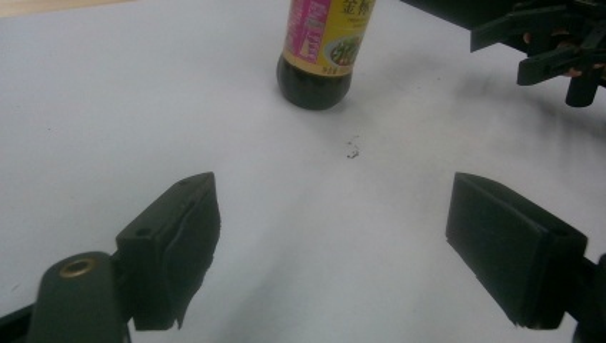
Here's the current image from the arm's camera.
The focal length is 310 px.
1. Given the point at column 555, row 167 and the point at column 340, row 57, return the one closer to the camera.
the point at column 340, row 57
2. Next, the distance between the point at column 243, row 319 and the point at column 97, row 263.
roughly 9.8 centimeters
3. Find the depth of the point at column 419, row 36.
roughly 45.5 centimeters
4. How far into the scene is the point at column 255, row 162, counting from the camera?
roughly 21.4 centimeters
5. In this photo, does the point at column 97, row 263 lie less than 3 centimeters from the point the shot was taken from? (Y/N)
N
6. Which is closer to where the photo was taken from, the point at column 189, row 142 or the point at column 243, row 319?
the point at column 243, row 319
